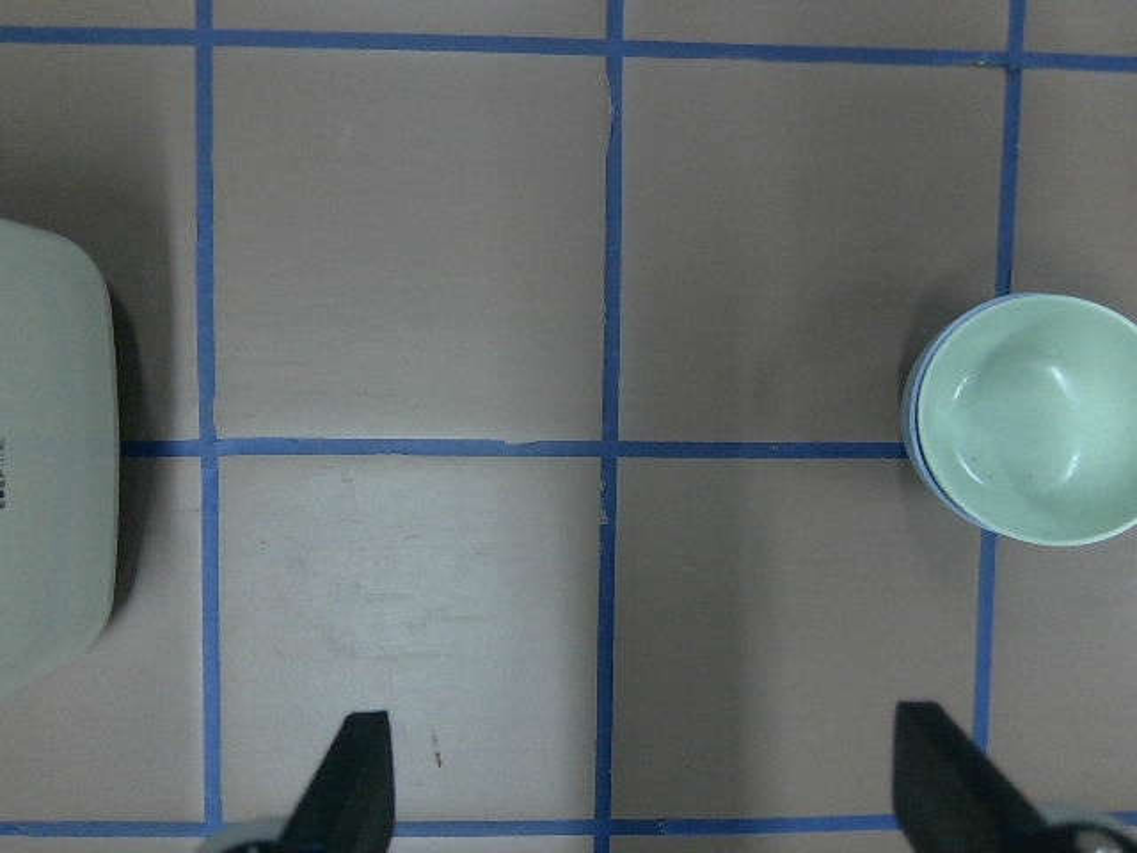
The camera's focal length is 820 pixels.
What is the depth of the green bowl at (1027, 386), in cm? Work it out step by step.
Physical span ≈ 13.6 cm
Opposite edges: (1025, 295), (1025, 541)
Span in pixels = 541 − 295 = 246 px
Depth = focal length × physical span ÷ span in pixels = 820 × 13.6 ÷ 246 = 45.3 cm
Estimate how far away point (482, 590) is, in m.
0.51
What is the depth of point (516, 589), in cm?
50.6
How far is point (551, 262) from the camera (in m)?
0.49
